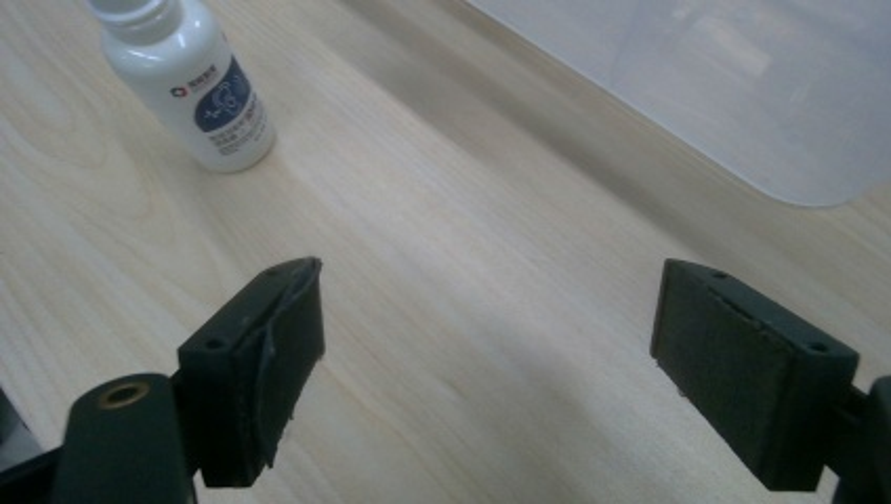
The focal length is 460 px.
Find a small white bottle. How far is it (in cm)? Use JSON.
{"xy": [164, 47], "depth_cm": 11.8}
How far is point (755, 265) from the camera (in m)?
0.148
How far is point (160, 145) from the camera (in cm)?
16.8
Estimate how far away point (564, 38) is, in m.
0.185
